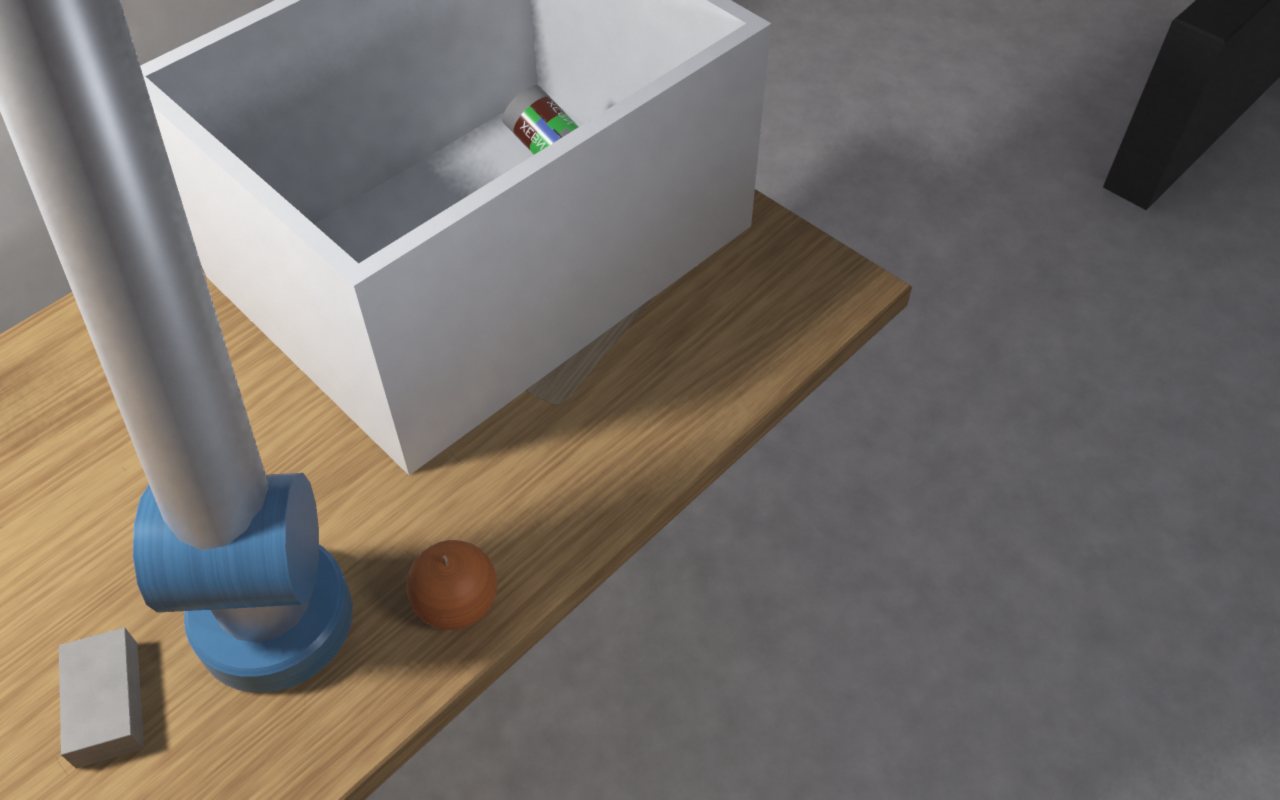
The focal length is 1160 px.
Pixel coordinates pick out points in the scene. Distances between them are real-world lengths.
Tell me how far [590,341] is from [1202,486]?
114.0 cm

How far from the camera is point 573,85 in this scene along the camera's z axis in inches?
45.23

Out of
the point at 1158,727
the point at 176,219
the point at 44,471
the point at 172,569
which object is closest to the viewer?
the point at 176,219

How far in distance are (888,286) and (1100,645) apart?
783 mm

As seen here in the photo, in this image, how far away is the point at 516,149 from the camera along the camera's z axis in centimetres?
115.0

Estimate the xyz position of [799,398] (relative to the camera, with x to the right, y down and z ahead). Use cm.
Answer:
(13.6, -0.1, 98.9)

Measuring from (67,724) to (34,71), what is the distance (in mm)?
457

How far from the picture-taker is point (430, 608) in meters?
0.802

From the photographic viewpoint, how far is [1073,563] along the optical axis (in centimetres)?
163.7

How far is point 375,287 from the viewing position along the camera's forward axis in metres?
0.761

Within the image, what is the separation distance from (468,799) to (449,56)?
890 mm

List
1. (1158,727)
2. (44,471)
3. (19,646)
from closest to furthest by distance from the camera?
(19,646) → (44,471) → (1158,727)

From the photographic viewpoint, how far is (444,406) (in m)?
0.899

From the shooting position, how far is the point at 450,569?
0.803 meters

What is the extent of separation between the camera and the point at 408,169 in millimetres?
1133

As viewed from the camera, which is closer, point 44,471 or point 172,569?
point 172,569

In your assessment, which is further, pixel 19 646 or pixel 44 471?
pixel 44 471

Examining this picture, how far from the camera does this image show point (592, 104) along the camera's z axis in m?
1.143

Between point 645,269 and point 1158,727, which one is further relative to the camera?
point 1158,727

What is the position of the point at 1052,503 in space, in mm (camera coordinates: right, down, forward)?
(602, 151, 1697)

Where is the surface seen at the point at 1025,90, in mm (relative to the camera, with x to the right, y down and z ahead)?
(753, -604, 2269)

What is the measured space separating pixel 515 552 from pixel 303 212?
408 mm

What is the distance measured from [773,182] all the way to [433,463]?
4.366ft
